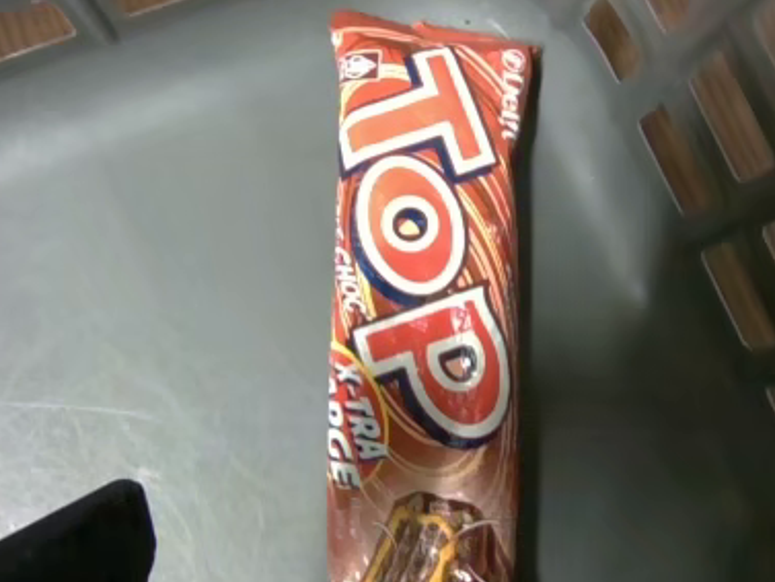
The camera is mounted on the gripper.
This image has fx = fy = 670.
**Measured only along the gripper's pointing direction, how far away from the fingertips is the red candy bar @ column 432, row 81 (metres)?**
0.094

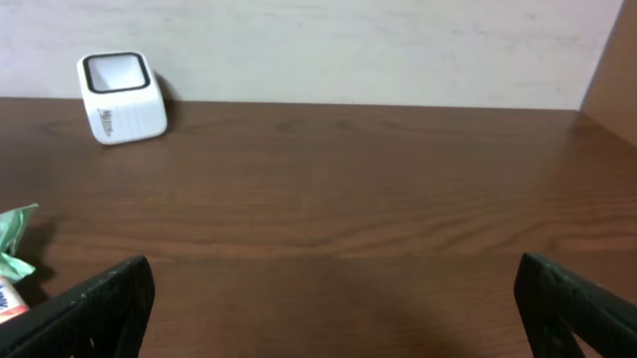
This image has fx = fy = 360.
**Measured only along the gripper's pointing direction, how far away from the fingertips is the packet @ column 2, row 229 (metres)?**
0.155

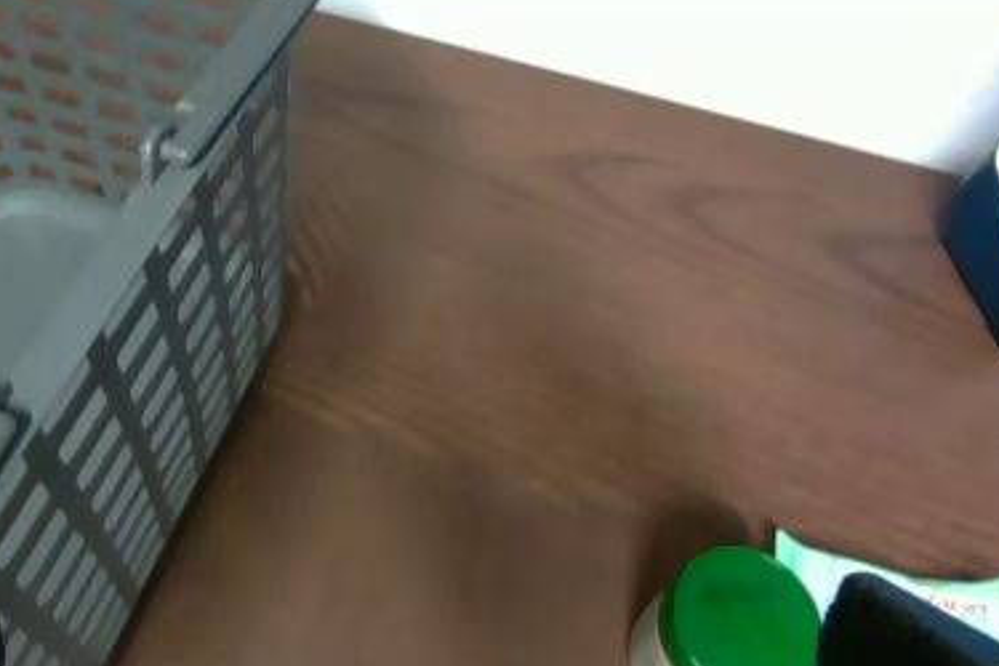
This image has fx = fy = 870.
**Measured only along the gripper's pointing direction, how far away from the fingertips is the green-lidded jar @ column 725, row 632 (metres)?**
0.205

